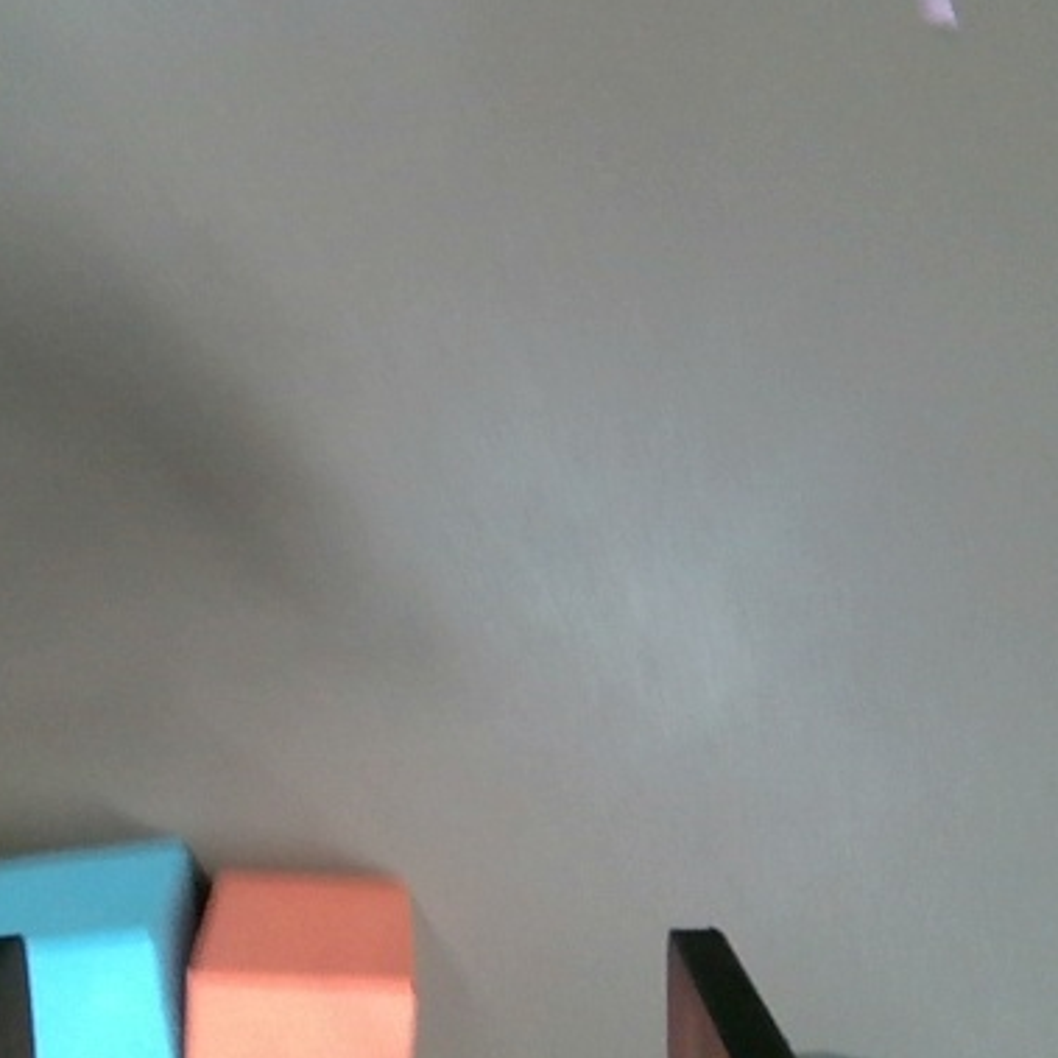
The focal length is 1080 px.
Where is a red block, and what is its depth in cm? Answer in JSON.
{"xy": [300, 981], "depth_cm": 28.7}
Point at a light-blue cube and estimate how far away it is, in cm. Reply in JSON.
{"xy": [101, 917], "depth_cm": 29.6}
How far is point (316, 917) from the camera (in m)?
0.32
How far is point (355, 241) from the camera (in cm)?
31.4
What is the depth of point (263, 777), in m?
0.34
